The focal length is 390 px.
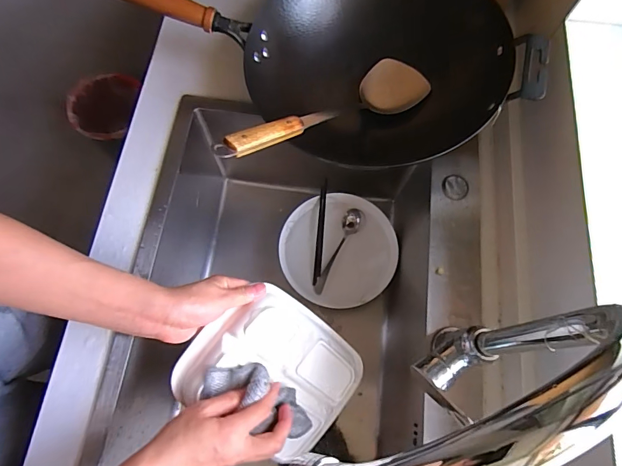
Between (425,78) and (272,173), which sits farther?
(272,173)

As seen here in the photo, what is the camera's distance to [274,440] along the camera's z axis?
1.392 ft

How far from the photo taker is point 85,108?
4.535 ft

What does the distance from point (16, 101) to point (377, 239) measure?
1443mm

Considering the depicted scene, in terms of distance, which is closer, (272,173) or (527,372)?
(527,372)

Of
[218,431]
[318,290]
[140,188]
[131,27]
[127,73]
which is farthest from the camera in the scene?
[127,73]

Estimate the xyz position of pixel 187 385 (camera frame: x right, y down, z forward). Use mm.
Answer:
(-140, 175, 455)

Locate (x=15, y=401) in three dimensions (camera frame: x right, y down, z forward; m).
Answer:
(-0.410, 0.234, 0.561)

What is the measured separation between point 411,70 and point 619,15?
0.798ft

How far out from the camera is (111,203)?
53.7 centimetres

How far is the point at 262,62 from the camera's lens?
557 millimetres

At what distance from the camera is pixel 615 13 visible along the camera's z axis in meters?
0.45

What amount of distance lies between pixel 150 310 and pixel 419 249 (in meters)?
0.46

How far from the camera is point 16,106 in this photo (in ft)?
4.66

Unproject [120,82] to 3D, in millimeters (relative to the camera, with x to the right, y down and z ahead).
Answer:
(-614, -486, 1293)

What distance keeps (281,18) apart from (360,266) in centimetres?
40.2

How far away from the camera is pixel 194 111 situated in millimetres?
584

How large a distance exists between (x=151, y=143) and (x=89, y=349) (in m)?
0.28

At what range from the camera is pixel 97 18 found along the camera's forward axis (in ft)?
3.58

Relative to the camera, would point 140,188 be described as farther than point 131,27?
No

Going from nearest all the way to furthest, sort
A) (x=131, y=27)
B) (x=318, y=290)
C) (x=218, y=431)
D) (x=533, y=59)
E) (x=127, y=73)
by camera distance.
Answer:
(x=218, y=431)
(x=533, y=59)
(x=318, y=290)
(x=131, y=27)
(x=127, y=73)

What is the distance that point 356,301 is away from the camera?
65.1 cm

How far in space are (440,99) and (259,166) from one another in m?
0.34
